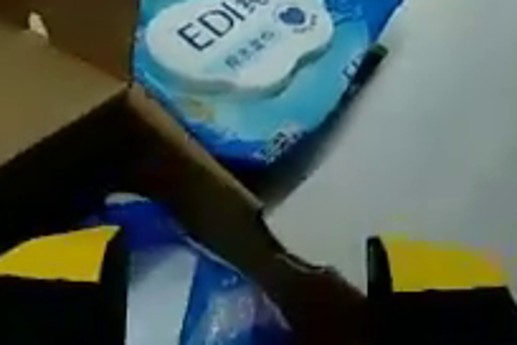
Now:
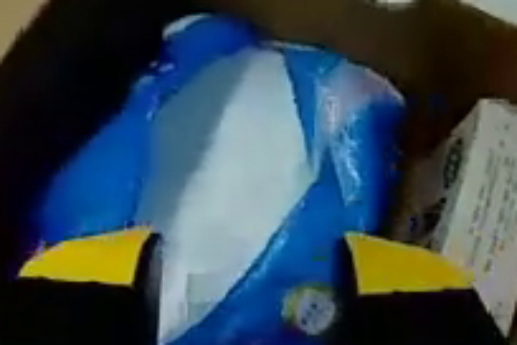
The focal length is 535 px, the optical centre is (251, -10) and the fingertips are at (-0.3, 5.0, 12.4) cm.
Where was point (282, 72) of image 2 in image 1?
[189, 275]
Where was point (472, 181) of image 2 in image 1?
out of view
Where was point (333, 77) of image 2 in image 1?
[232, 293]
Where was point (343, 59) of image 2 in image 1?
[248, 282]
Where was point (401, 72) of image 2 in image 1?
[292, 310]
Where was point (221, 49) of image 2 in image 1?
[147, 236]
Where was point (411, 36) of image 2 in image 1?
[302, 294]
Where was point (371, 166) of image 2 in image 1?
out of view
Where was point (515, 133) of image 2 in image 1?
out of view
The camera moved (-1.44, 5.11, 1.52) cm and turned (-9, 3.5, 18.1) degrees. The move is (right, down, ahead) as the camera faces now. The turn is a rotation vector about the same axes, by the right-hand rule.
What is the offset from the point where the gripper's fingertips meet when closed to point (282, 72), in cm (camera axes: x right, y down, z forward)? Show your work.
In image 1: (189, 275)
Lens distortion: too large to triangulate
Estimated depth ≈ 16.8 cm
Right of the camera = (x - centre x) · depth / focal length = (282 - 251) · 16.8 / 535 = 1.0 cm
Down from the camera = (y - centre y) · depth / focal length = (72 - (-10)) · 16.8 / 535 = 2.6 cm
From the fingertips = (right, down, depth) - fingertips = (1.0, 2.6, 16.8) - (-0.3, 5.0, 12.4) = (1.3, -2.4, 4.4) cm
If I closed now, would that point be between the fingertips? no
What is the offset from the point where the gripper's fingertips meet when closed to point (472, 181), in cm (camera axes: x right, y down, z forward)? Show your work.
In image 1: out of view, so can't triangulate
Estimated depth ≈ 13.7 cm
Right of the camera ≈ 6.3 cm
Down from the camera ≈ 5.4 cm
From the fingertips = (right, down, depth) - fingertips = (6.3, 5.4, 13.7) - (-0.3, 5.0, 12.4) = (6.6, 0.4, 1.3) cm
If I closed now, would that point be between the fingertips? no
